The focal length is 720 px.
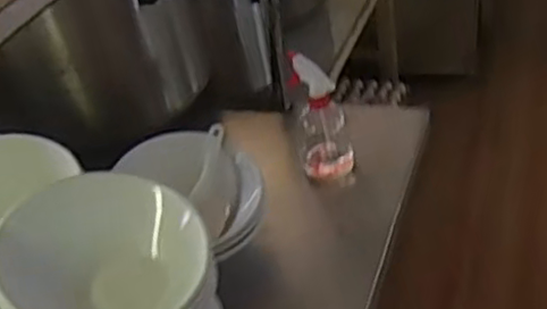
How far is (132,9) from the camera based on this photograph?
1151 mm

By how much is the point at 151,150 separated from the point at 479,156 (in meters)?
1.359

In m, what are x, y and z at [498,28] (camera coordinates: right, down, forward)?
(0.749, -0.418, 2.367)

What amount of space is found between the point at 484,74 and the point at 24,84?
5.112 ft

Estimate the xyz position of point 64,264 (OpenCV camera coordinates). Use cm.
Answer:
(-21.8, 11.4, 76.8)

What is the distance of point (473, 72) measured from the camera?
7.507 ft

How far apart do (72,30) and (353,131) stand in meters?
0.457

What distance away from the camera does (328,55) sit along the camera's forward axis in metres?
1.923

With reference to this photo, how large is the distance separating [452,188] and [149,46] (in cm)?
111.8

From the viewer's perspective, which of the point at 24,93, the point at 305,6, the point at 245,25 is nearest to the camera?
the point at 24,93

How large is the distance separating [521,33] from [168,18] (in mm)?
1552

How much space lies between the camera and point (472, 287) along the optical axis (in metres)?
1.726

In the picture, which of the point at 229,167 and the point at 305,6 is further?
the point at 305,6

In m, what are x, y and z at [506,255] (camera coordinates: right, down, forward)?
(0.593, 0.255, 1.793)

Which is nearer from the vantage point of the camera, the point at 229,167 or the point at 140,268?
the point at 140,268

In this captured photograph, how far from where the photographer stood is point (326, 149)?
3.697 ft

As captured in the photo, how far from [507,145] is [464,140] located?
0.130 m

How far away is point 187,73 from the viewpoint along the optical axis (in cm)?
125.9

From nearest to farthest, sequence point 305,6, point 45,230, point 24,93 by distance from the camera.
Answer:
point 45,230, point 24,93, point 305,6

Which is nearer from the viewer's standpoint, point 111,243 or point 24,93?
point 111,243

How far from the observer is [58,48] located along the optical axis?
1140mm

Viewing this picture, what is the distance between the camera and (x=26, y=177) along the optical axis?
96.3cm

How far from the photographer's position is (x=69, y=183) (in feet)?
2.558
